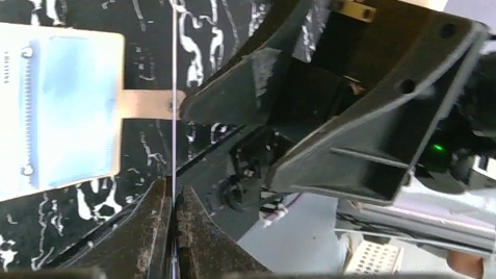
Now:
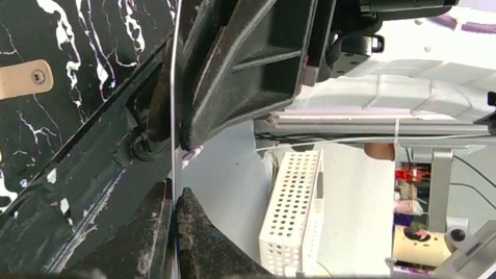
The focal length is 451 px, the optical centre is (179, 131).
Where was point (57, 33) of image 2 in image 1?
[189, 71]
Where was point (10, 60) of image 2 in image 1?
[147, 86]
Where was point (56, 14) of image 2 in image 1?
[193, 53]
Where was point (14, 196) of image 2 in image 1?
[118, 208]
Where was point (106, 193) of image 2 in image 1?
hidden
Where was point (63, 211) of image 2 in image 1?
hidden
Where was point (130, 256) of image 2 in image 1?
on the gripper
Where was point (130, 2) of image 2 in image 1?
hidden
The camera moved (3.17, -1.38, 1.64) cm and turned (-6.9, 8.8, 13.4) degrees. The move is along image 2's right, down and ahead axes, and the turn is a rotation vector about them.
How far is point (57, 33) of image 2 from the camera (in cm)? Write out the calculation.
Same point in image 1: (189, 71)
Lens distortion: small
Corrected for the turn = (189, 71) rotated by (6.9, -8.8, -13.4) degrees = (98, 22)
Parallax in x = 98 - 57 = 41 px
Pixels from centre = 98 - 179 = -81 px
Depth = (focal length × move right - pixels from centre × move ahead) / parallax = (451 × 3.17 - (-81) × 1.64) / 41 = (1429.67 - (-132.84)) / 41 = 1562.51 / 41 = 38.1 cm
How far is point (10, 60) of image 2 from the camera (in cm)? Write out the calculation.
Same point in image 1: (147, 86)
Lens distortion: small
Corrected for the turn = (147, 86) rotated by (6.9, -8.8, -13.4) degrees = (59, 46)
Parallax in x = 59 - 10 = 49 px
Pixels from centre = 59 - 179 = -120 px
Depth = (focal length × move right - pixels from centre × move ahead) / parallax = (451 × 3.17 - (-120) × 1.64) / 49 = (1429.67 - (-196.8)) / 49 = 1626.47 / 49 = 33.2 cm
